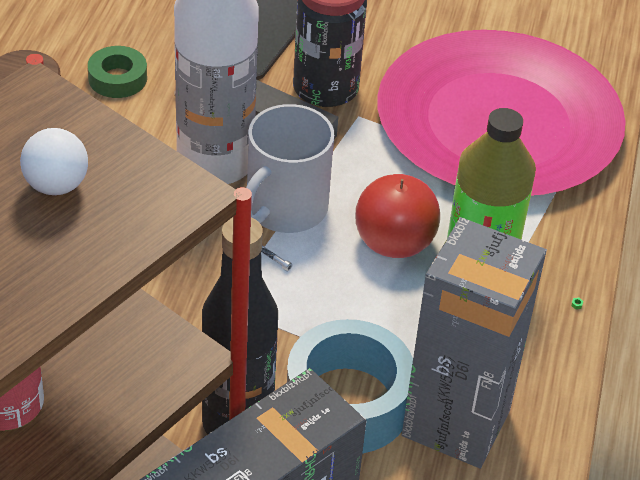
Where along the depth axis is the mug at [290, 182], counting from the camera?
~4.7 ft.
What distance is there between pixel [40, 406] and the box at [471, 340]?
~1.1 ft.
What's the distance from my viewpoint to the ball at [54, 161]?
~3.3 ft.
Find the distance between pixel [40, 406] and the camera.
~3.6 ft.
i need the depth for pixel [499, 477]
~4.3 ft.
